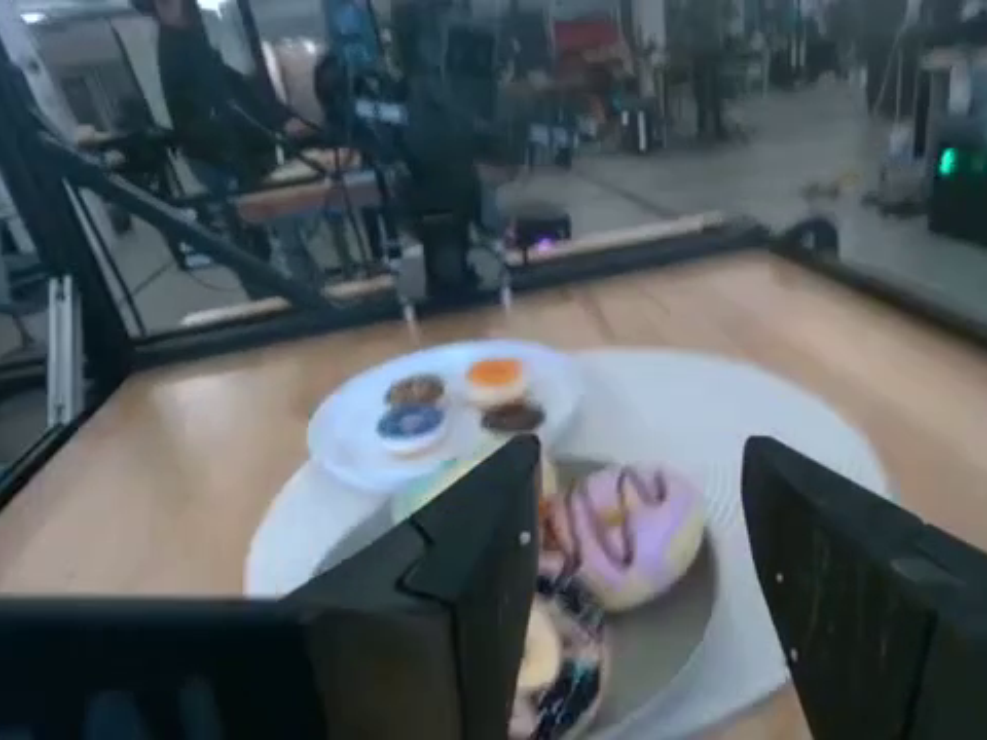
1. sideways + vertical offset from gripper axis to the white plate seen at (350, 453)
6.4 inches left, then 6.2 inches down
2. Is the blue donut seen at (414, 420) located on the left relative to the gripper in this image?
yes
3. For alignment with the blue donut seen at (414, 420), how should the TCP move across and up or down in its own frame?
4.7 inches left, then 5.5 inches down
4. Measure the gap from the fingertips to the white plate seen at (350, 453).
about 15.1 inches
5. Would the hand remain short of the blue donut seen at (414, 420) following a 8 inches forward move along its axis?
yes
